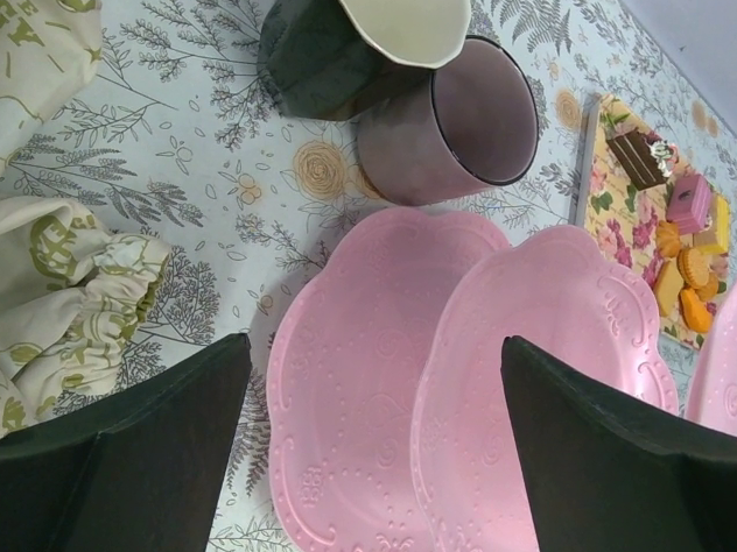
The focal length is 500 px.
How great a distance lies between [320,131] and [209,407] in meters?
0.25

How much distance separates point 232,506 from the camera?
0.909 ft

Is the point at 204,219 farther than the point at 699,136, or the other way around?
the point at 699,136

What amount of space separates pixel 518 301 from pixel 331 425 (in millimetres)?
138

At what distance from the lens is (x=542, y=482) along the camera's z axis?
11.1 cm

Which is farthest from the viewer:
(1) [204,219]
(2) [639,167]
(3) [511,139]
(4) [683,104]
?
(4) [683,104]

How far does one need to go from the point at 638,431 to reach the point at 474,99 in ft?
0.98

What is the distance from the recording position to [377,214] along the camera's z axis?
12.61 inches

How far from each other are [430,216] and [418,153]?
8.0 centimetres

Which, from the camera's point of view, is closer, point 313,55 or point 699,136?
point 313,55

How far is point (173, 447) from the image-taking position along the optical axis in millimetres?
95

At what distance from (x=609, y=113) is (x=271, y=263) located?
402mm

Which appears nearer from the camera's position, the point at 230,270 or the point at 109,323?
the point at 109,323

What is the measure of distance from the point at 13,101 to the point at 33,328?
0.309 ft

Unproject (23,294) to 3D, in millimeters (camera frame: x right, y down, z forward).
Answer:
(-157, 8, 231)

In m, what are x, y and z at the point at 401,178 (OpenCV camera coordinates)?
(0.021, -0.062, 0.319)

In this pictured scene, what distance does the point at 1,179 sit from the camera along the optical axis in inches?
9.21

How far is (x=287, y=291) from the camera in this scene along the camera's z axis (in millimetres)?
305

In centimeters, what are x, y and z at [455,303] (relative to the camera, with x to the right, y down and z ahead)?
(3.9, 1.2, 22.3)

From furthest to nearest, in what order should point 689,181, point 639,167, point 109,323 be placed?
1. point 689,181
2. point 639,167
3. point 109,323

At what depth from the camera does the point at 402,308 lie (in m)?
0.34

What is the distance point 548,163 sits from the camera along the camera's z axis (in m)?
0.46

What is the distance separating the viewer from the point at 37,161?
242 millimetres
